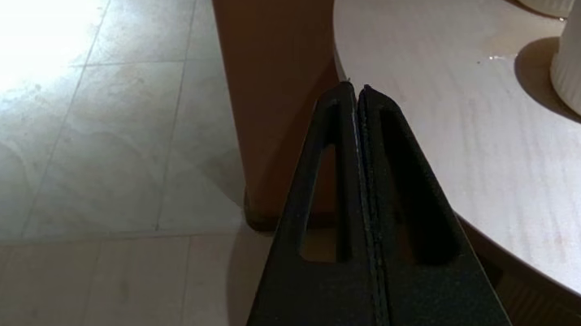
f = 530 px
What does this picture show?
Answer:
It shows my black gripper in front of a curved, pale tabletop and a reddish-brown upright panel, with a light tiled floor to the left.
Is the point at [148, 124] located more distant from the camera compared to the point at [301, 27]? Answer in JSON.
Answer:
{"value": true}
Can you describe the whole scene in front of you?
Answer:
My black gripper fingers point forward, close together, beside a pale surface with a curved edge. On that surface at the upper right are parts of white, ribbed objects that look like cups or pots. To the left are a reddish-brown upright panel and a light tiled floor with a bright patch of light at the top left.
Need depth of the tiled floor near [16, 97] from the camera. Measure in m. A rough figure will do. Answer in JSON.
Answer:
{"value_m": 1.6}
